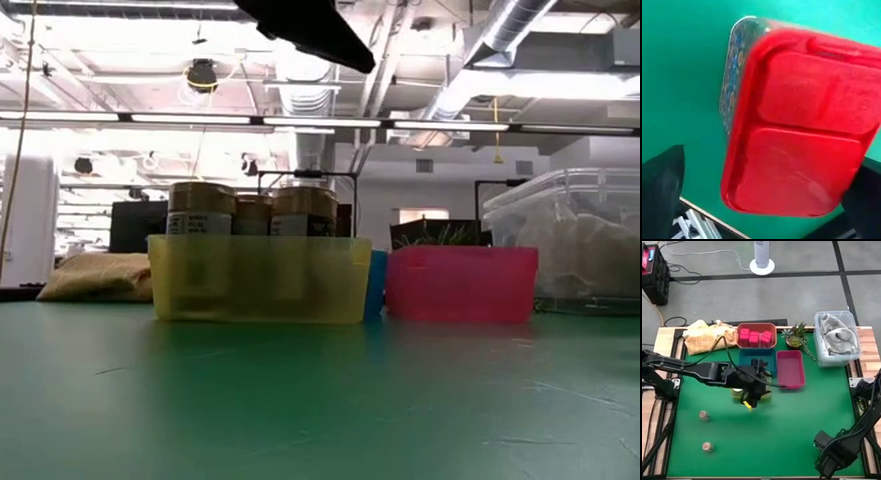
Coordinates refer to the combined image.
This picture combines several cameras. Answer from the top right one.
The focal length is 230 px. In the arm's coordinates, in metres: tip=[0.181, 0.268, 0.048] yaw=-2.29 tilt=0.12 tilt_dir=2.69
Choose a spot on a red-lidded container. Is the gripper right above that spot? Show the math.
Red-lidded container: pixel (809, 122)
Where the gripper would land: (758, 154)
Gap right in the picture ≈ 0.011 m
Gap up in the picture ≈ 0.033 m
Picture right, in the arm's axes = (cos(yaw), sin(yaw)) = (cos(-2.29), sin(-2.29)) = (-0.659, -0.752)
Picture up, in the arm's axes = (-sin(yaw), cos(yaw)) = (0.752, -0.659)
Move = gap right * picture right + gap up * picture up = 0.011 * (-0.659, -0.752) + 0.033 * (0.752, -0.659) = (0.018, -0.030) m
New position = tip + move = (0.181, 0.268) + (0.018, -0.030) = (0.199, 0.238) m
Length of the move = sqrt(0.018^2 + (-0.030)^2) = 0.035 m
Lined up (within 0.02 m)? 0.035 >= 0.02, so no
